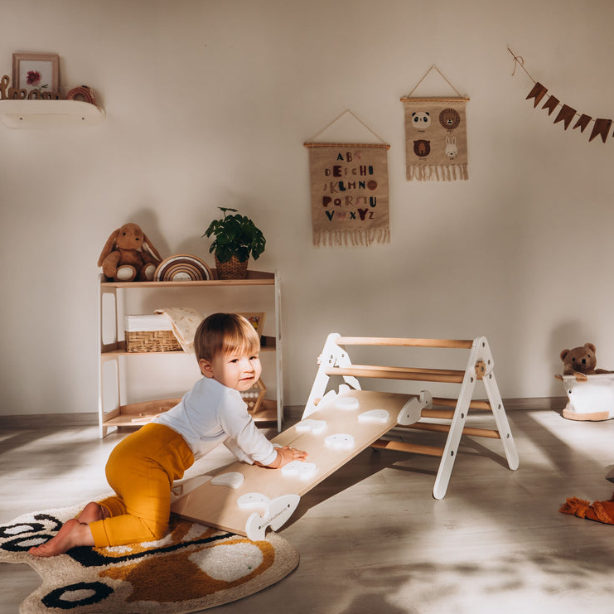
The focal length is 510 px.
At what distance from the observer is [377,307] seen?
298cm

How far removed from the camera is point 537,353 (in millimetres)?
3012

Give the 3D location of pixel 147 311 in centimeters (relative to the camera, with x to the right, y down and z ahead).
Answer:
(-90, 3, 290)

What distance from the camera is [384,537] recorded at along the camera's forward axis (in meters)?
1.46

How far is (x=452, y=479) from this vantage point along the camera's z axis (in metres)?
1.90

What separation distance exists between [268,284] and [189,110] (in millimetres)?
1087

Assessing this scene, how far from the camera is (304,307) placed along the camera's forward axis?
9.68 ft

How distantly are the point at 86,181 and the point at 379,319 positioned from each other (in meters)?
1.83

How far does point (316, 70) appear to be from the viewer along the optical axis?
9.63 ft

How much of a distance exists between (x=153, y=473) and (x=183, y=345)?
3.77ft

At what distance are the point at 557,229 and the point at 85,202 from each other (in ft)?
8.92

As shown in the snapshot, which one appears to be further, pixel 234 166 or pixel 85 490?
pixel 234 166

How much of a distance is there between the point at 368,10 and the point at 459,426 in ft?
7.92

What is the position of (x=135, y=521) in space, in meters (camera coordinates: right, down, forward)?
(-0.47, 0.59, 1.42)

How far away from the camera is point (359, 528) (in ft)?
4.99

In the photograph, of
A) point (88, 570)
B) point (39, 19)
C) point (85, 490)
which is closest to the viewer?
point (88, 570)

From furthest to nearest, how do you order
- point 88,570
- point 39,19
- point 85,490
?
point 39,19 → point 85,490 → point 88,570

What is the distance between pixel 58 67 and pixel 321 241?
5.73 feet

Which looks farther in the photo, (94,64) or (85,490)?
(94,64)

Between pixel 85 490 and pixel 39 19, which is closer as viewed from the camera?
pixel 85 490

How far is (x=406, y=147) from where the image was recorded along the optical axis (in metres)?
2.97

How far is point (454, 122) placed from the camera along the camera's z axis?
117 inches

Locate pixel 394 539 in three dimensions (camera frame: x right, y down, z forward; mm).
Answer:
(244, 654, 1445)
